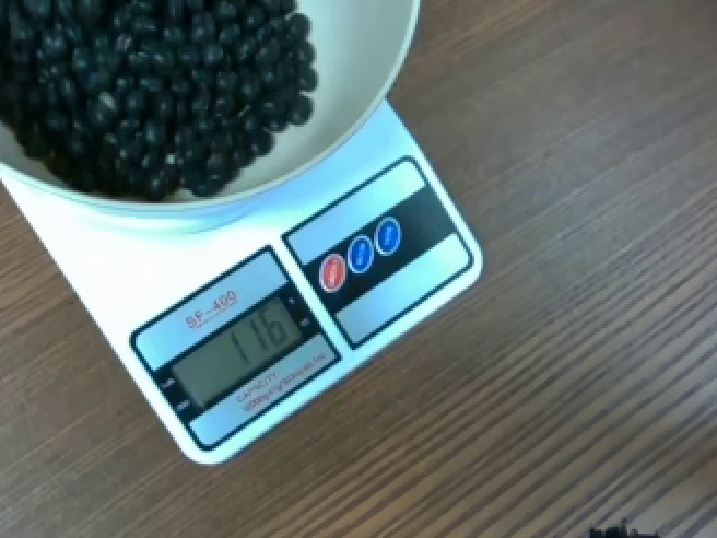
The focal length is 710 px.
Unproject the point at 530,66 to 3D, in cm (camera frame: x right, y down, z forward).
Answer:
(8.1, -9.7, 35.7)

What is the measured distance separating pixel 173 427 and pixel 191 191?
91mm

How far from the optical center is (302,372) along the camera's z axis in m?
0.29

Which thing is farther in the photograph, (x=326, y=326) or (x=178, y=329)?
(x=326, y=326)

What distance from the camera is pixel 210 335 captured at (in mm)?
275

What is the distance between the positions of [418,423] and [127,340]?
5.12 inches

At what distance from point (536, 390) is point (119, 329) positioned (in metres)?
0.19

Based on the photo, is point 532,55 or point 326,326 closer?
point 326,326

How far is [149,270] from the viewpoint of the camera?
10.62 inches

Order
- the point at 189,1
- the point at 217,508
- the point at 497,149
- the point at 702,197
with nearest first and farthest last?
the point at 189,1 → the point at 217,508 → the point at 497,149 → the point at 702,197

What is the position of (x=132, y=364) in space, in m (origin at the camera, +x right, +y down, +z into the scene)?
(-0.087, 0.037, 0.264)

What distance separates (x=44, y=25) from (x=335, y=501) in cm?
21.7

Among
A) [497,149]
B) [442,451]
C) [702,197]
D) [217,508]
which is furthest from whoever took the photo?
[702,197]

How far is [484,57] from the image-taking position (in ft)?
1.15

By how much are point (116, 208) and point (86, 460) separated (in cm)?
12.9

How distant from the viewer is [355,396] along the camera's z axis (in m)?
0.31

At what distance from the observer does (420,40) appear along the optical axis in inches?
13.58

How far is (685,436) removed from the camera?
343 millimetres

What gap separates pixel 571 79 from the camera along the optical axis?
36.2 centimetres

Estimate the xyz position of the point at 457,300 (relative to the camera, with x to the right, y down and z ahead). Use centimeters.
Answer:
(4.4, 1.5, 32.6)

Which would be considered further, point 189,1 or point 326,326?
point 326,326

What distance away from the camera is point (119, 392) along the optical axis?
28.1cm
